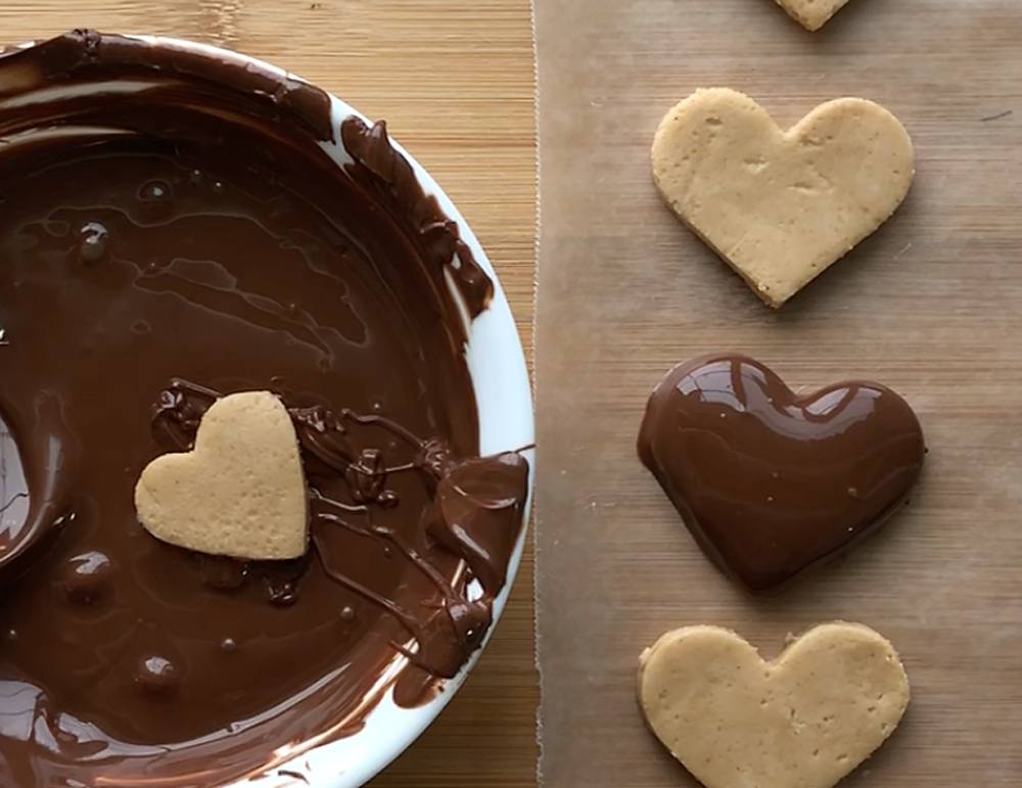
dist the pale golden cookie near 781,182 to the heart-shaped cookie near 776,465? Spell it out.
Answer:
six centimetres
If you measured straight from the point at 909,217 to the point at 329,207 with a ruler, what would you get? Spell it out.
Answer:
twelve centimetres
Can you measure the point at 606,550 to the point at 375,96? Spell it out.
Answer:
eleven centimetres
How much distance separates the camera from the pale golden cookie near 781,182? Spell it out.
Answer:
thirty-eight centimetres
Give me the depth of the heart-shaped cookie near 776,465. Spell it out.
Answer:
thirty-eight centimetres
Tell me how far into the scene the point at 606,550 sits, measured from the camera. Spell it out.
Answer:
thirty-eight centimetres
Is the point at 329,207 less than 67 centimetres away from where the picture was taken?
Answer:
yes
